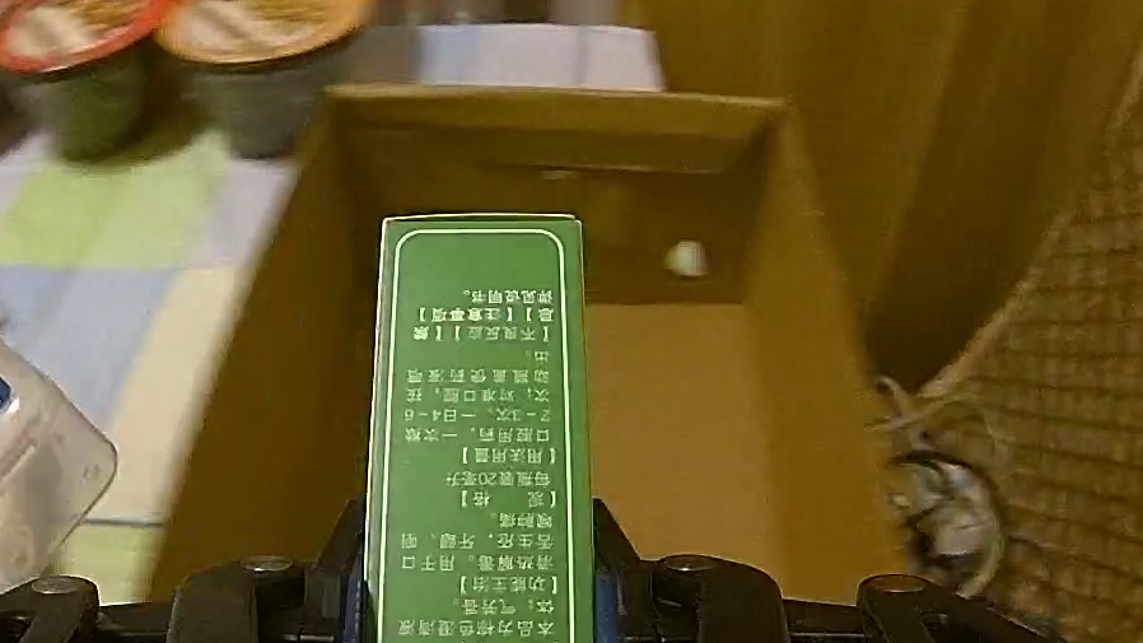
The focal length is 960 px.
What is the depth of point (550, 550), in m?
0.11
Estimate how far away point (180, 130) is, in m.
0.64
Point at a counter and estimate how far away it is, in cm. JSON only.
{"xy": [96, 227], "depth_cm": 56.5}
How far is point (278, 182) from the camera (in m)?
0.59
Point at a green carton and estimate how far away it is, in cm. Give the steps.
Location: (480, 494)
Endpoints: (365, 501), (591, 501)
Span in pixels = 591 - 365 = 226 px
True span ≈ 2.7 cm
Distance = focal length · true span / span in pixels = 960 · 2.7 / 226 = 11.5 cm
